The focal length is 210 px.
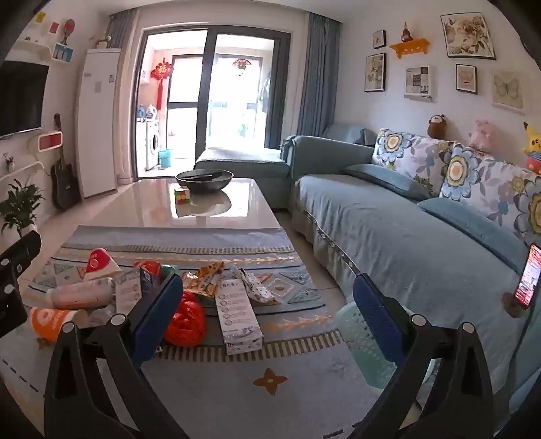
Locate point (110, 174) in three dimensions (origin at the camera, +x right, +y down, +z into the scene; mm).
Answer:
(-1809, -507, 1814)

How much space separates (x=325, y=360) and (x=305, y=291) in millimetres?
157

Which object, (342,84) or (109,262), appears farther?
(342,84)

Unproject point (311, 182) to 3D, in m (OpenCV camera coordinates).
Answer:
(0.244, -0.222, 1.226)

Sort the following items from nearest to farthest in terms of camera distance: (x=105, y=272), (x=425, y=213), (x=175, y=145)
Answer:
(x=105, y=272), (x=425, y=213), (x=175, y=145)

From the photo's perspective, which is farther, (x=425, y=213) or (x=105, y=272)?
(x=425, y=213)

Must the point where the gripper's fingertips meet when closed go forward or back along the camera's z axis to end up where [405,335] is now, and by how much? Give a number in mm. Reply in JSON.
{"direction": "back", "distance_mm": 71}

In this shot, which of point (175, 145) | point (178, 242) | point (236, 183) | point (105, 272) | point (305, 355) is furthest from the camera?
point (175, 145)

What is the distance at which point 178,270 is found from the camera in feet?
1.334

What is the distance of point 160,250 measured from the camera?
1.505ft

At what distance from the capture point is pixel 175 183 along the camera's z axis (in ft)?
3.345

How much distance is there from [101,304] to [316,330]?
14.77 inches

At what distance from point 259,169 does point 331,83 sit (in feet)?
5.951

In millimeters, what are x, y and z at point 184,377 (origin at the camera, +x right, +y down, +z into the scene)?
(-114, 211, 200)

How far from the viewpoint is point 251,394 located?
19.4cm

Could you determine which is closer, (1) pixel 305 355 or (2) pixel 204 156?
(1) pixel 305 355

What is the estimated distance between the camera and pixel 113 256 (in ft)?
1.323

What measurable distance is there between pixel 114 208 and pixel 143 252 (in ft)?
1.319

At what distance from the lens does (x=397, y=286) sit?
0.555 m

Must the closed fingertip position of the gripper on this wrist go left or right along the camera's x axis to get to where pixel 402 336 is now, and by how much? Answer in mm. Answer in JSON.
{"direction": "right", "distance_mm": 50}

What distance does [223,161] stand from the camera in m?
1.471

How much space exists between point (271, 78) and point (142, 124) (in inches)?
78.91

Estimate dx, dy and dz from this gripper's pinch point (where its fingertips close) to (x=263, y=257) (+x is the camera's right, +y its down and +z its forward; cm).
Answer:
(-1.8, 5.4, 35.9)

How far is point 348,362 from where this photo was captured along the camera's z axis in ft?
0.793

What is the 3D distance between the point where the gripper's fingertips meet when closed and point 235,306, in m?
0.201

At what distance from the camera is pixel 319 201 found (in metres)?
1.107

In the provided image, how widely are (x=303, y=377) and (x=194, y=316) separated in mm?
178
